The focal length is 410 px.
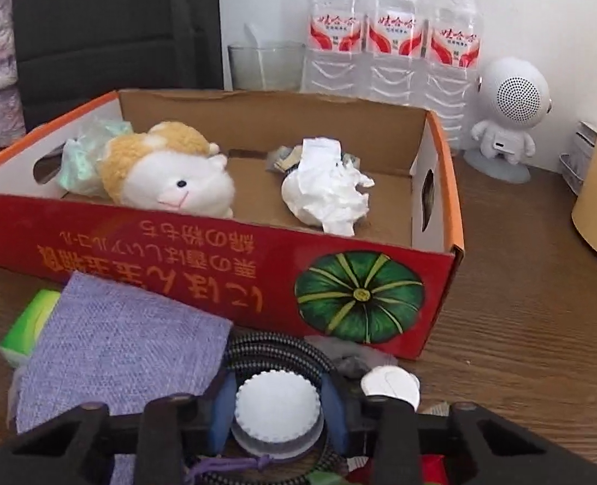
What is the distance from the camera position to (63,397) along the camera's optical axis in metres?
0.140

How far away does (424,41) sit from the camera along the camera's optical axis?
0.373 metres

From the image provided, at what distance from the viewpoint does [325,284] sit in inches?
7.07

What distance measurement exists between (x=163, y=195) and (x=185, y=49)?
211 mm

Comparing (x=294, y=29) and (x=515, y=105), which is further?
(x=294, y=29)

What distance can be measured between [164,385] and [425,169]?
0.247 meters

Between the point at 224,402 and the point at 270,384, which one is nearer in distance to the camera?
the point at 224,402

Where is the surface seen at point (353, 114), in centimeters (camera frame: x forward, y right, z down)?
(35.1, 4.9, -11.6)

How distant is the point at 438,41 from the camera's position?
0.359 metres

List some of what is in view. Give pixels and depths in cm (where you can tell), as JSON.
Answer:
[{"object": "white disc", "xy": [390, 381], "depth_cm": 17.1}, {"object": "coiled black braided cable", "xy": [278, 345]}, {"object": "red cardboard box", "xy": [169, 245], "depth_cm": 18.8}, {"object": "plush toy", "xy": [169, 178], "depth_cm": 26.2}, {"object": "white ribbed cap", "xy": [277, 397], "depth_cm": 12.3}, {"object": "green packet", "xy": [24, 326], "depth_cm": 17.9}]

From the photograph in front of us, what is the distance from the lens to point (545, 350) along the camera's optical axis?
0.204 metres

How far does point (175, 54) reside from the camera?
1.196ft

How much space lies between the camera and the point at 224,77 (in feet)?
1.573

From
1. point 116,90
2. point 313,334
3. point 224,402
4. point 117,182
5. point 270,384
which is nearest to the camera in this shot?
point 224,402

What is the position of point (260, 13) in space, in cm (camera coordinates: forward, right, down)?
(43.0, -4.2, -27.6)

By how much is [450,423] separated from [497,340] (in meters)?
0.153

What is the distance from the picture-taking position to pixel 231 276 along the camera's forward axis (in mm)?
191

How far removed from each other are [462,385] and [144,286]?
17.8 cm
